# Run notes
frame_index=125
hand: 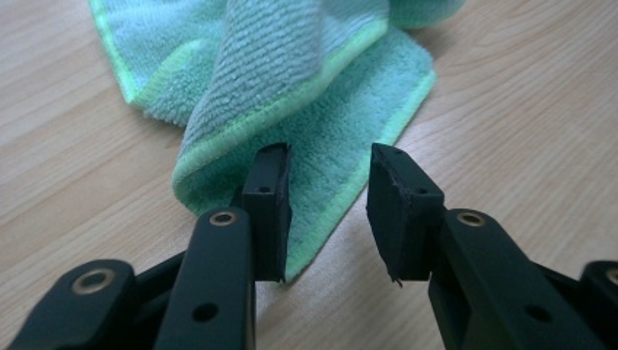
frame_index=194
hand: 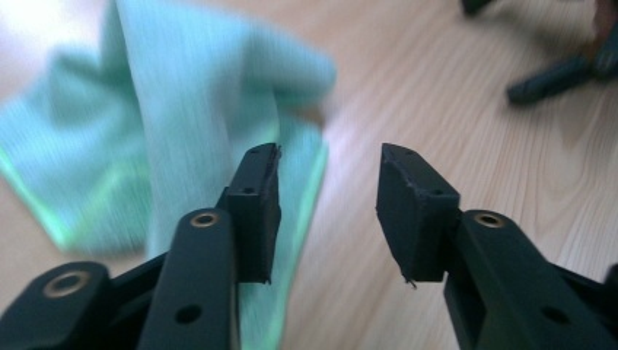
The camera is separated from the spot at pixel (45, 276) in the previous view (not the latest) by 11.2cm.
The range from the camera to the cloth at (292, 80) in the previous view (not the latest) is 9.0cm.
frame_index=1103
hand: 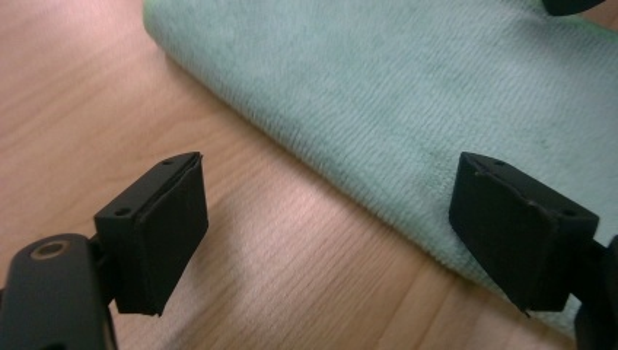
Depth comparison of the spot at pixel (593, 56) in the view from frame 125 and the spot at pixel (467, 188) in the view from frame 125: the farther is the spot at pixel (593, 56) in the view from frame 125.
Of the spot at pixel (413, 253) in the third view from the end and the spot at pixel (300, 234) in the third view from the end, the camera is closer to the spot at pixel (413, 253) in the third view from the end.
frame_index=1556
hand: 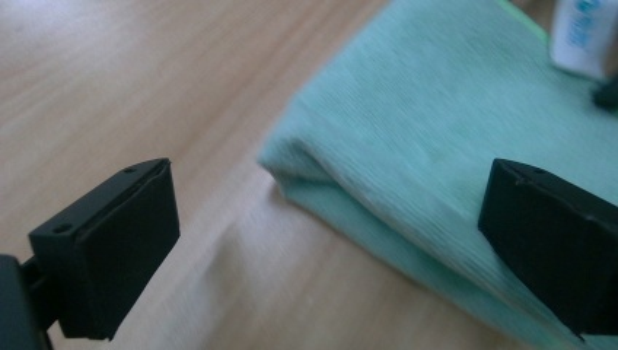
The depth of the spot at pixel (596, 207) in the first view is 12.9cm.
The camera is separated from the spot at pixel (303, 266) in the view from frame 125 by 11.4cm.
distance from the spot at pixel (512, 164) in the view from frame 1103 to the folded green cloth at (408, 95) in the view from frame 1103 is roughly 4.4cm
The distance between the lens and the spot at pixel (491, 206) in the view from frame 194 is 18.4cm.
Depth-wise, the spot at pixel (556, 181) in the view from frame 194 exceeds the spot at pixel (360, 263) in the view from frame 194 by 3.3cm.
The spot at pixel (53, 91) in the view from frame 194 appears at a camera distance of 18.8cm.
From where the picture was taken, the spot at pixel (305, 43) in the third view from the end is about 23.7cm away.
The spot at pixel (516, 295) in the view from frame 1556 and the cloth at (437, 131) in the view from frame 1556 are 5.6cm apart.
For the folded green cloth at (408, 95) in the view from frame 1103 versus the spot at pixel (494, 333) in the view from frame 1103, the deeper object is the folded green cloth at (408, 95) in the view from frame 1103.
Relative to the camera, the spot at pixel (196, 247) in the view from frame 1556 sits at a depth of 12.2cm.
